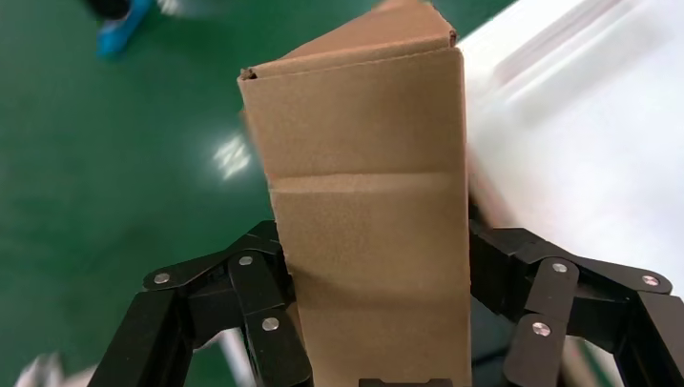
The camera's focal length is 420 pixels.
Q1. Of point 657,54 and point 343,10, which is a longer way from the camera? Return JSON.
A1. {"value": "point 343,10"}

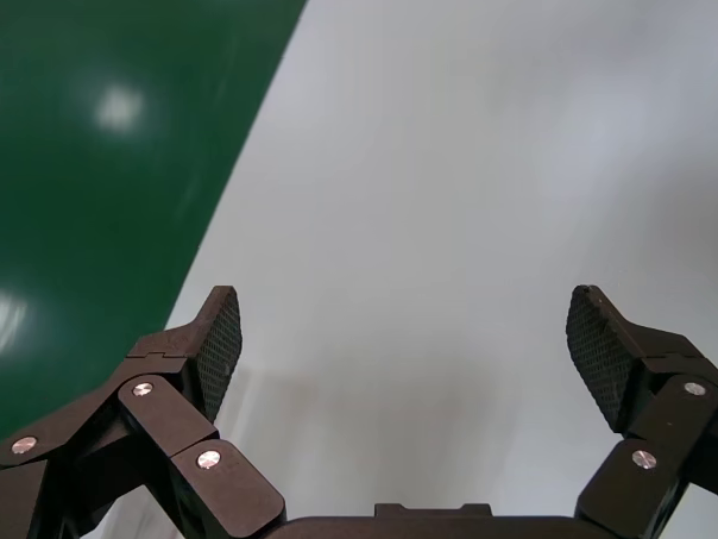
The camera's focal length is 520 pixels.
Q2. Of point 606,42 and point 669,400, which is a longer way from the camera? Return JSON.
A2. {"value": "point 606,42"}

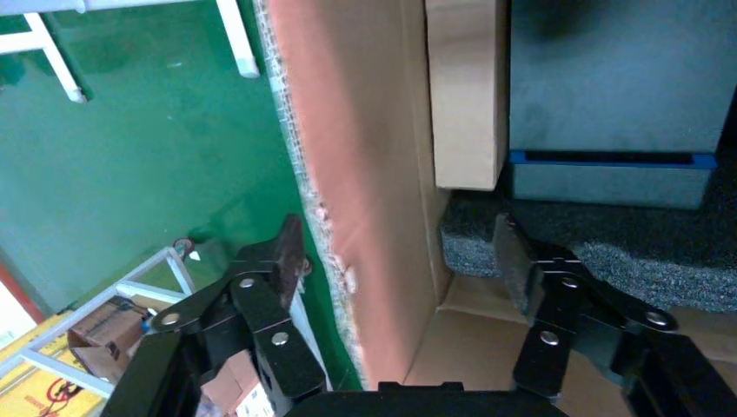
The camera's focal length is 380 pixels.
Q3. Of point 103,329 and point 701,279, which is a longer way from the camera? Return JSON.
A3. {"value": "point 103,329"}

